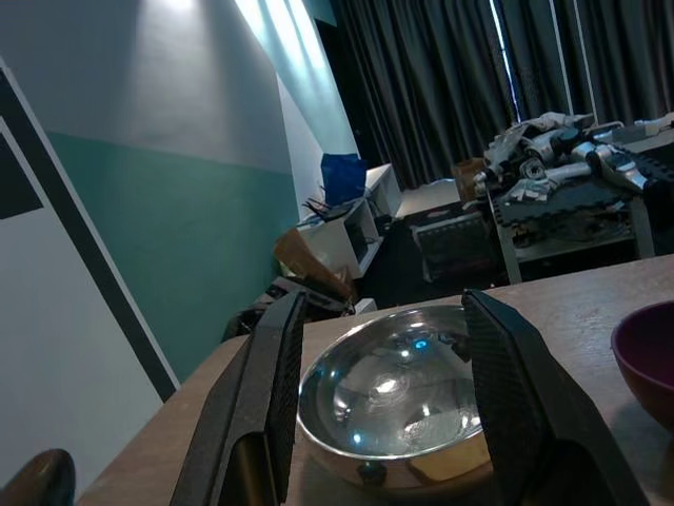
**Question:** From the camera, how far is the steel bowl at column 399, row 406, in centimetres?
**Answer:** Close to 30.6 centimetres.

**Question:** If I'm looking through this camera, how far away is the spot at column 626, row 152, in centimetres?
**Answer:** Its depth is about 135.5 centimetres.

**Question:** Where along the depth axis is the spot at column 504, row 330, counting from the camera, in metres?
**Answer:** I'd estimate 0.082 metres.

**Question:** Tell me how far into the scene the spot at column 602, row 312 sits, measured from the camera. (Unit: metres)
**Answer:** 0.377 metres from the camera.

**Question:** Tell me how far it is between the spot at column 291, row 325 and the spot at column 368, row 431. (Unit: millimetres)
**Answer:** Roughly 243 millimetres in a straight line.

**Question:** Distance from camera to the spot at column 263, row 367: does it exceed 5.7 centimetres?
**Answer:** Yes.

